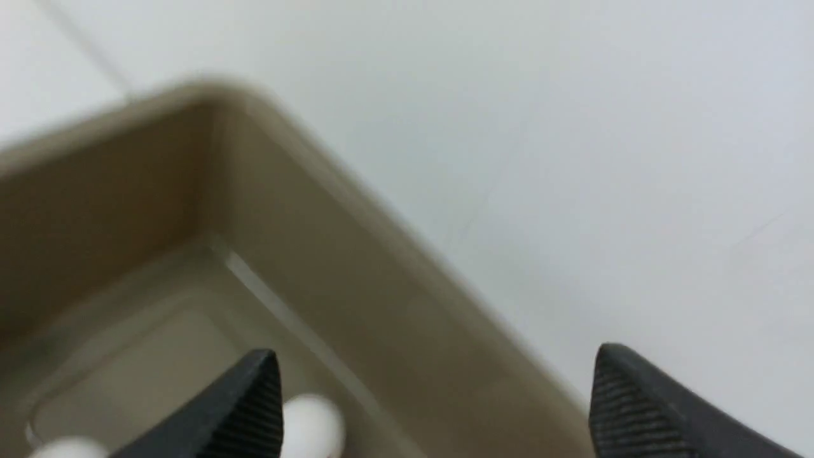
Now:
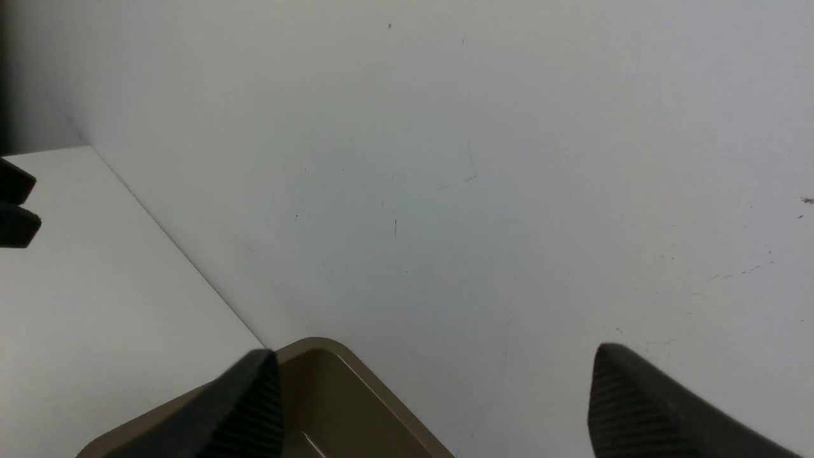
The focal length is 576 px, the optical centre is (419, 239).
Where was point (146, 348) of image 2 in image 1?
out of view
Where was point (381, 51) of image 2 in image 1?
out of view
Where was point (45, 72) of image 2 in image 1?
out of view
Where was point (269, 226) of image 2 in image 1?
out of view
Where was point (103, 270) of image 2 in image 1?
out of view
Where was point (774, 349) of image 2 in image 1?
out of view
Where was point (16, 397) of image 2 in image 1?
out of view
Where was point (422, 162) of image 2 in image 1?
out of view
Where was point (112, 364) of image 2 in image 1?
out of view
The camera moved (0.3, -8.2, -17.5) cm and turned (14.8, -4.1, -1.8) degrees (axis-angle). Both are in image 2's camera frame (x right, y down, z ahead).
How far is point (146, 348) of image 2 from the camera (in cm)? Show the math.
Match in image 1: out of view, so can't triangulate
Depth ≈ 55.6 cm
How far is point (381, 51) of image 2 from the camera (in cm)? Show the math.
Match in image 1: out of view, so can't triangulate
Depth ≈ 41.2 cm
